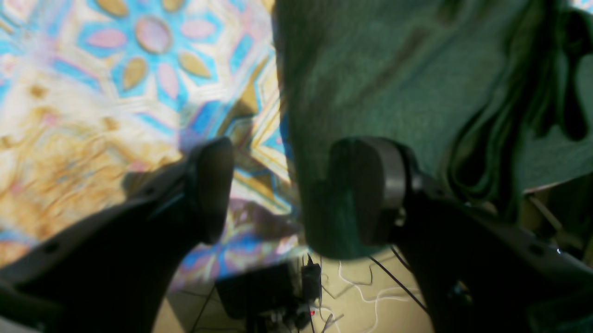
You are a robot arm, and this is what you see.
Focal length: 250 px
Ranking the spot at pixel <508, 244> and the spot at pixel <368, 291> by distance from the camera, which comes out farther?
The spot at pixel <368, 291>

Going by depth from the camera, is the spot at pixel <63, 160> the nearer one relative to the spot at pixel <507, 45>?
Yes

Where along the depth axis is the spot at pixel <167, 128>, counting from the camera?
13.9 cm

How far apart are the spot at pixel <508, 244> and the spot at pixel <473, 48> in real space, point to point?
15.5 cm

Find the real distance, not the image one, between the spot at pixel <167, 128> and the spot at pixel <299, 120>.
7.4 cm

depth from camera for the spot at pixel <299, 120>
15.3 cm

